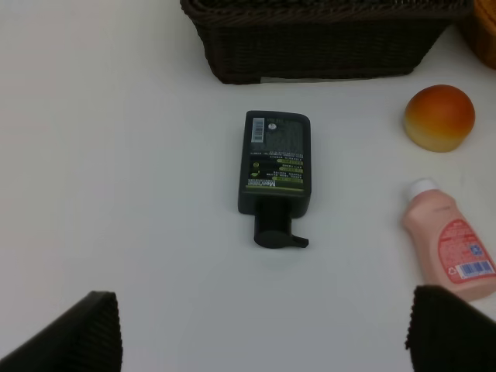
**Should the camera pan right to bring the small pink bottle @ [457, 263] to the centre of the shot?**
Yes.

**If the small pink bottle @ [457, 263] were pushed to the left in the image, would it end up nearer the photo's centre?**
Yes.

